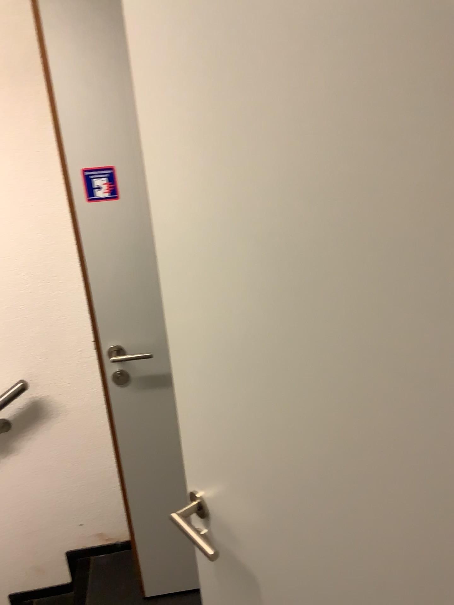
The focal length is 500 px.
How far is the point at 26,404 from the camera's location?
1.85 metres

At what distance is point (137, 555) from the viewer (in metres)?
1.83

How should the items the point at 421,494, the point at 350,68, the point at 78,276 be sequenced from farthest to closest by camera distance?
the point at 78,276, the point at 421,494, the point at 350,68

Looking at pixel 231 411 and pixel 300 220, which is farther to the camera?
pixel 231 411

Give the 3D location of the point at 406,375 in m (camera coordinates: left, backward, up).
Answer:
(-0.17, -0.47, -0.07)

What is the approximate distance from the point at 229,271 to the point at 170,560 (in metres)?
1.56

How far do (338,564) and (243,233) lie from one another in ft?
1.40

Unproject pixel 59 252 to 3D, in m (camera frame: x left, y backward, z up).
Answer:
(0.56, -1.70, 0.15)

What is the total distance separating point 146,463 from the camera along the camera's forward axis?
1.70 meters

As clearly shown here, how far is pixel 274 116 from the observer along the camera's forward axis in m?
0.52

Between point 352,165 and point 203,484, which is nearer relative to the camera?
point 352,165

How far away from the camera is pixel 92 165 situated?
1371 mm

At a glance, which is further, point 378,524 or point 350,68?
point 378,524

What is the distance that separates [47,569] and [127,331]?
1.24 meters

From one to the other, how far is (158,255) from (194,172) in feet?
0.55

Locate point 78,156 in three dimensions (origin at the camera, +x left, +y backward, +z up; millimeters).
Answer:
(400, -1358, 378)

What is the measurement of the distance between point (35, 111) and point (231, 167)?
46.0 inches

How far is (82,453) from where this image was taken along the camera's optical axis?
77.2 inches

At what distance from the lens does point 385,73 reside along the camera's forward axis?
0.41 meters

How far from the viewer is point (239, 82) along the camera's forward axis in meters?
0.55

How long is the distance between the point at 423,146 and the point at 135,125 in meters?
1.11

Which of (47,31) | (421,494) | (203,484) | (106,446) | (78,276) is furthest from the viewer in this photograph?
(106,446)

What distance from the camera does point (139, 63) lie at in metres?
0.69
